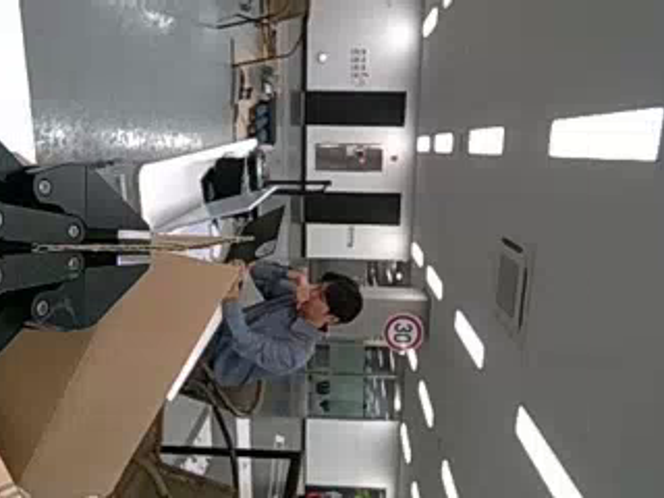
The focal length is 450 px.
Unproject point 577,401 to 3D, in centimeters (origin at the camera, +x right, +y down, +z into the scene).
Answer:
(165.4, 102.7, 301.0)

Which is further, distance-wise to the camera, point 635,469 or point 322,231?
point 322,231

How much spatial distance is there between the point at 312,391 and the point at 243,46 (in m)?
9.06

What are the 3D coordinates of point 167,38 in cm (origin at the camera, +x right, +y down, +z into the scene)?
(-104.9, -134.3, 283.1)

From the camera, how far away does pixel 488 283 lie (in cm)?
486.0

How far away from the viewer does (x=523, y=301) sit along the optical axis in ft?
12.85

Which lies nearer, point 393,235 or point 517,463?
point 517,463

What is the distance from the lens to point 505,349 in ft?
14.23

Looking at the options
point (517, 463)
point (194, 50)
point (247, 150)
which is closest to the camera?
point (247, 150)

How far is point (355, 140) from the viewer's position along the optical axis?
32.876ft

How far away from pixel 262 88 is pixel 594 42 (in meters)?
3.49

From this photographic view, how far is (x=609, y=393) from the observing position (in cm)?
266.3

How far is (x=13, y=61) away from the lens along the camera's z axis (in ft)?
1.48

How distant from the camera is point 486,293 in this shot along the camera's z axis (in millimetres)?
4907

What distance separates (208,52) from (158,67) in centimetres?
97.8

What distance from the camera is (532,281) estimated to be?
376.5cm

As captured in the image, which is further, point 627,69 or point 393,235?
point 393,235

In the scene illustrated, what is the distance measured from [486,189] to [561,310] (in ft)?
6.69

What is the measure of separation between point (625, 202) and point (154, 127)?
2.78 metres

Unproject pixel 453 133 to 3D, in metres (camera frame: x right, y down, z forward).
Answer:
(1.757, -1.672, 6.490)

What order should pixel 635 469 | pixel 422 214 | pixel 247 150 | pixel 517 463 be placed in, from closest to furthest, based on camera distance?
pixel 247 150 < pixel 635 469 < pixel 517 463 < pixel 422 214

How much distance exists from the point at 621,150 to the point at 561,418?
1917mm

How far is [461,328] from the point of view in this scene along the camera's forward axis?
5.86 metres
